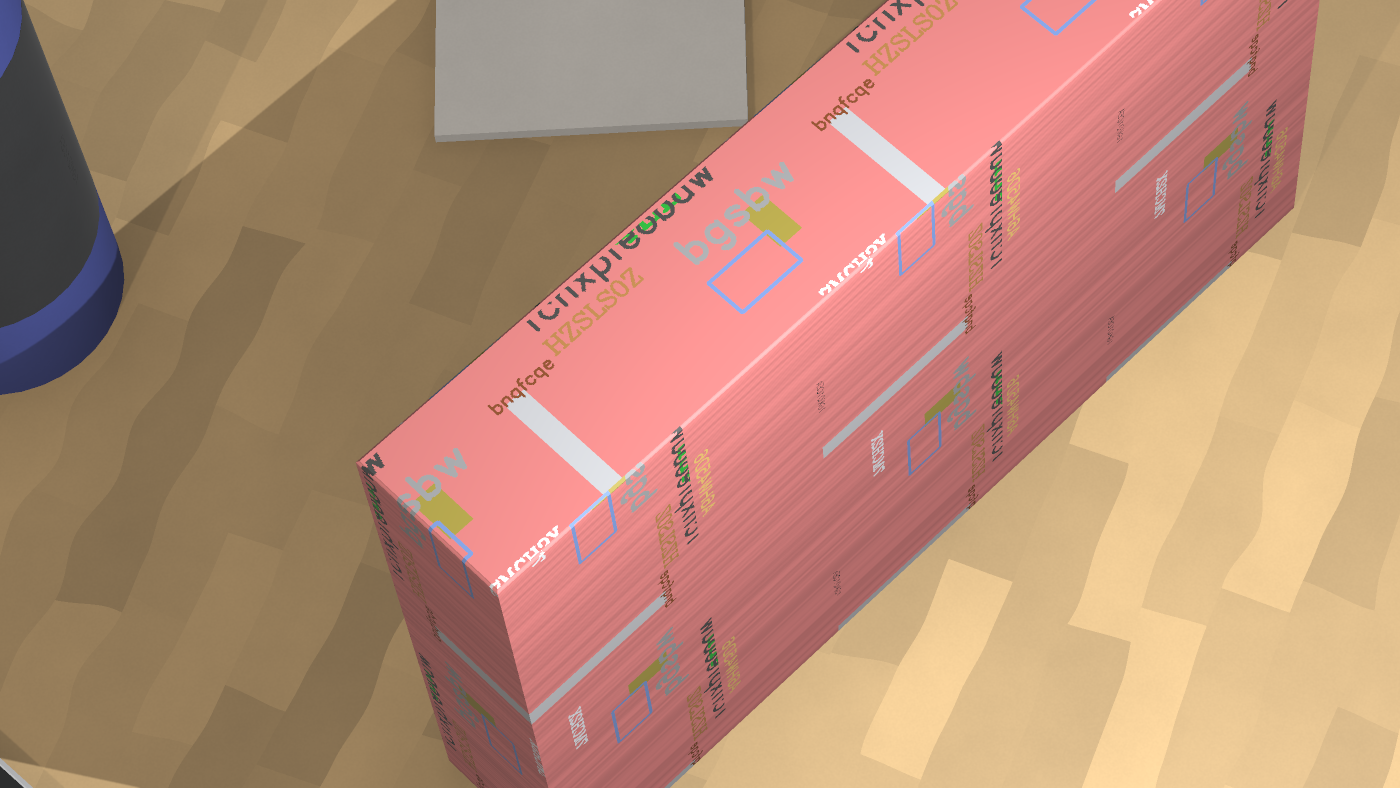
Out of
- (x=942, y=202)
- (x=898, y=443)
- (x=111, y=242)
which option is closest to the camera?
(x=942, y=202)

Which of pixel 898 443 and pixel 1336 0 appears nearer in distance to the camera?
pixel 898 443

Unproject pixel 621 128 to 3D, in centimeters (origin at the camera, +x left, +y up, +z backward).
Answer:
(2.5, 8.4, -128.1)

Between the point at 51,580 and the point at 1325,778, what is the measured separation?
0.386 metres

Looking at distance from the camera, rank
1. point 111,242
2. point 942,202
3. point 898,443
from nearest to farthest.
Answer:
point 942,202 → point 898,443 → point 111,242

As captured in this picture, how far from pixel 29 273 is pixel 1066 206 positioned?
31.6cm

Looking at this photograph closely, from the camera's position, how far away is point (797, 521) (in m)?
1.113

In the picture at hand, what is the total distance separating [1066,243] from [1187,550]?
12.3cm

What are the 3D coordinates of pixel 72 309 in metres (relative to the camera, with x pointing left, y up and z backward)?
(0.192, 0.026, -1.234)

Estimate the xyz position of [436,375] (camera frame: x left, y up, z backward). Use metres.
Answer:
(0.082, 0.006, -1.247)

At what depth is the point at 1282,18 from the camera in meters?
1.138

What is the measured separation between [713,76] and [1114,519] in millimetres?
200

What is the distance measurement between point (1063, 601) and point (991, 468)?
45 millimetres

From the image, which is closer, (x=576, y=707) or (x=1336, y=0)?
(x=576, y=707)

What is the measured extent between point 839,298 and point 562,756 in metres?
0.157

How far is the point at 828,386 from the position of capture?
106.6 centimetres

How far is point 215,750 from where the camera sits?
1.192 metres

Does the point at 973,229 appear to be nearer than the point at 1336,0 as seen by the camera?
Yes

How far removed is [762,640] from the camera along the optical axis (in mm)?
1154

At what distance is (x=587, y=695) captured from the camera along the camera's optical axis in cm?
108.2

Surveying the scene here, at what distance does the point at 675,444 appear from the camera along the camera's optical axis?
1.016 m

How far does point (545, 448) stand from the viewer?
1.012 m

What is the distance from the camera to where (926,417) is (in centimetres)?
113.5
